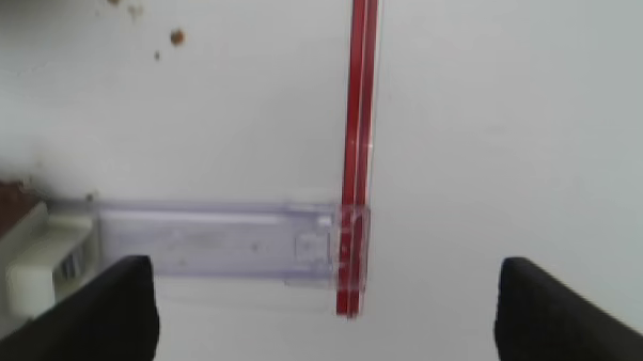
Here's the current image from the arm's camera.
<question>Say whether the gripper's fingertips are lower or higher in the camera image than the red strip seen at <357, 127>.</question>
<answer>Lower</answer>
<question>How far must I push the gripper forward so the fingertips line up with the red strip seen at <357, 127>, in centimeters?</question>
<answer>10.7 centimeters</answer>
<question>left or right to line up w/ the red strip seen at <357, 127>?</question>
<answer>Right</answer>
